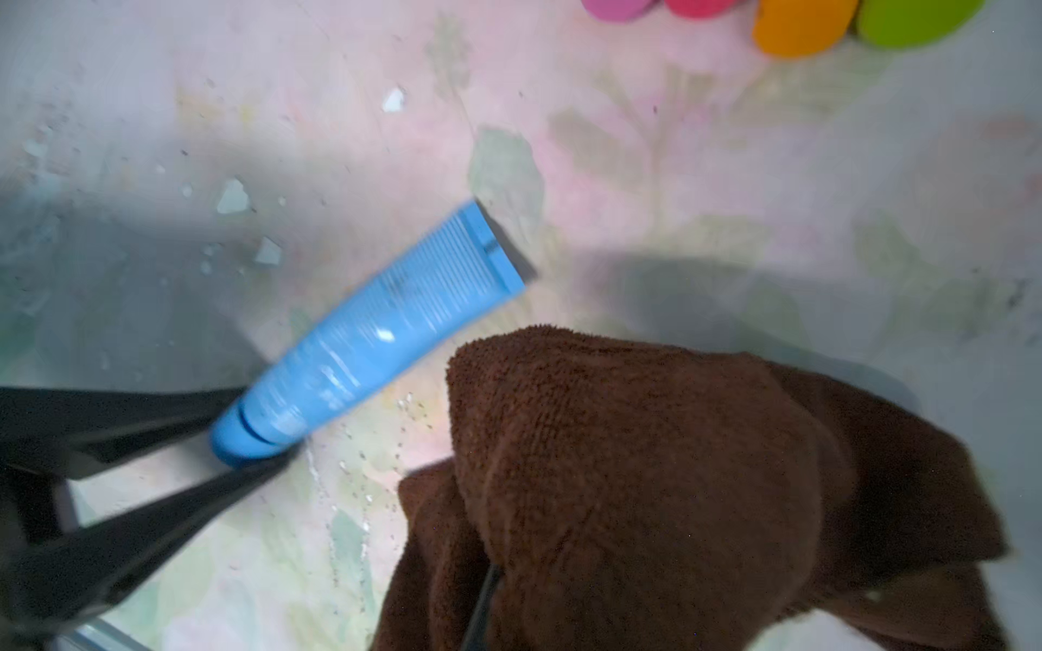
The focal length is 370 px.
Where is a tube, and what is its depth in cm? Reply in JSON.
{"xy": [453, 276], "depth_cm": 14.9}
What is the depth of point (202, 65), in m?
0.199
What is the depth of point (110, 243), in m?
0.217
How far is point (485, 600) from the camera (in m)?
0.073
